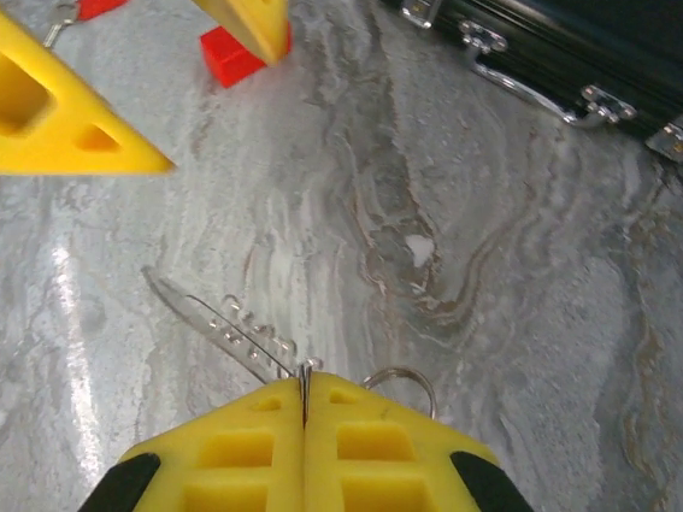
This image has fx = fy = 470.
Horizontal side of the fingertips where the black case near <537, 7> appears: right
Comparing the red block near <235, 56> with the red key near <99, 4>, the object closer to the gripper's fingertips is the red block.
